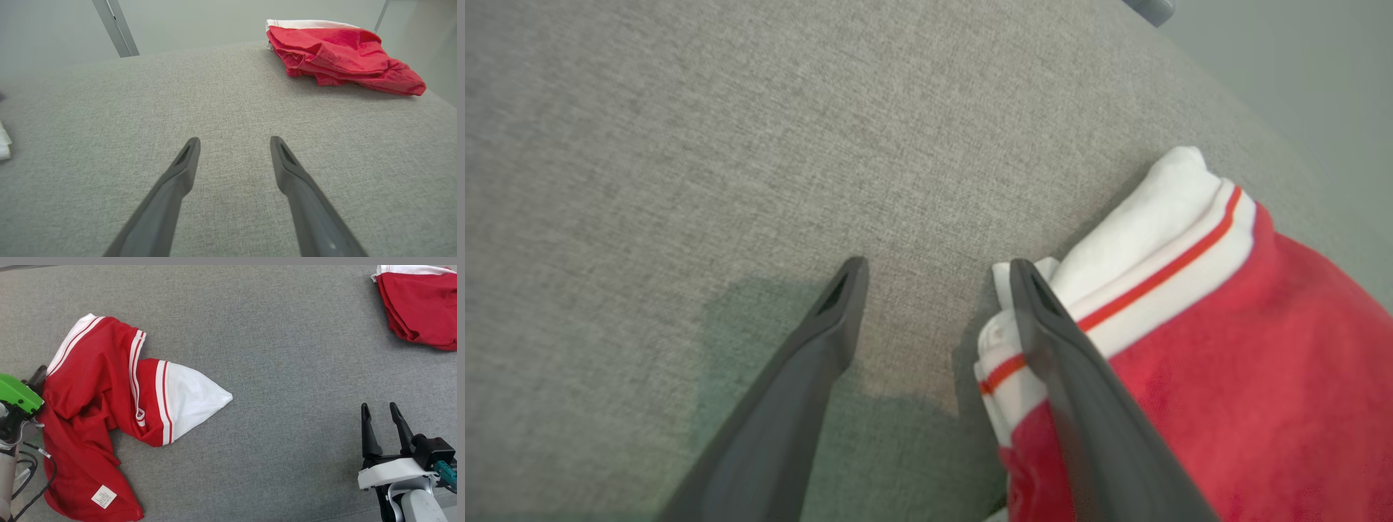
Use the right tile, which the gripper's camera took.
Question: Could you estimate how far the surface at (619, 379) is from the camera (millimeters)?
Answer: 79 mm

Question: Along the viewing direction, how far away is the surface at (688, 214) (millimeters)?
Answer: 90 mm

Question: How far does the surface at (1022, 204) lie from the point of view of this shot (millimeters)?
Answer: 125 mm

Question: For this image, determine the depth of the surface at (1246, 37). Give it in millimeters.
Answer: 450 mm

